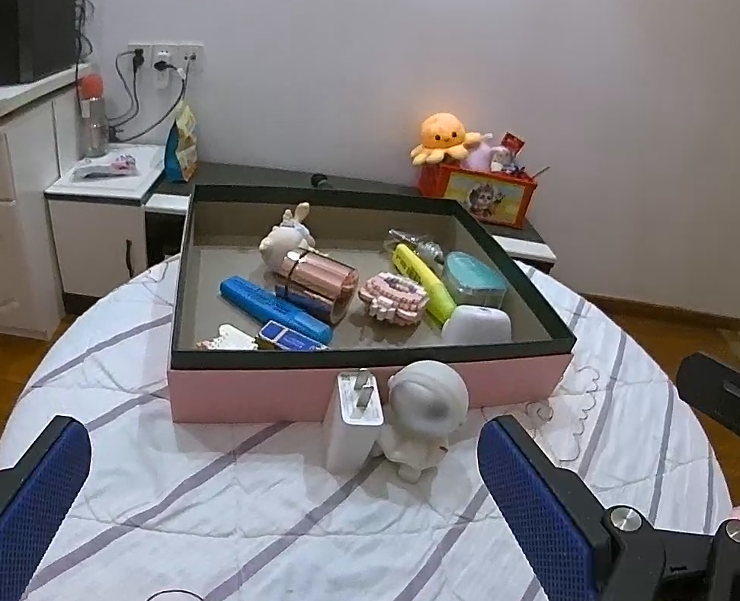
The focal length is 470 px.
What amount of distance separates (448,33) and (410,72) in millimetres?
180

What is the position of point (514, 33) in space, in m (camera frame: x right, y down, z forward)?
(0.498, -0.826, 1.273)

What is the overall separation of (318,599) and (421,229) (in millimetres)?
380

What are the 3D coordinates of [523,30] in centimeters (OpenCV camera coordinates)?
(52.8, -83.8, 126.8)

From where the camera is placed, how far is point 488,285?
1.306 ft

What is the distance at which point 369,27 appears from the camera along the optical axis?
1233 mm

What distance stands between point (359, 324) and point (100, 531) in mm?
244

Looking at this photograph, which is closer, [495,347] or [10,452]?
[10,452]

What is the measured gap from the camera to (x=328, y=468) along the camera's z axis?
0.26m

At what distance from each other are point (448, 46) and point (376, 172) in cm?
47.8

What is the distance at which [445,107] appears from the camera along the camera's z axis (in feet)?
4.60

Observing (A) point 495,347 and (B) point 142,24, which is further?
(B) point 142,24

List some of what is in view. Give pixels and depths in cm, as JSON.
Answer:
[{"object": "white rounded figurine", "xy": [425, 412], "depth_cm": 25.0}, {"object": "round striped quilted table", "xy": [368, 583], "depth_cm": 20.7}, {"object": "white plug-in charger block", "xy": [353, 420], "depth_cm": 24.3}]

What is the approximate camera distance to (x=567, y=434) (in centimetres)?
32.3

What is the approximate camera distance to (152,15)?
111.0 centimetres

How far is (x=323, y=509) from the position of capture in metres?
0.24

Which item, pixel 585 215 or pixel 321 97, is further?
pixel 585 215

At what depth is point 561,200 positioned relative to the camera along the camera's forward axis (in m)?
1.63
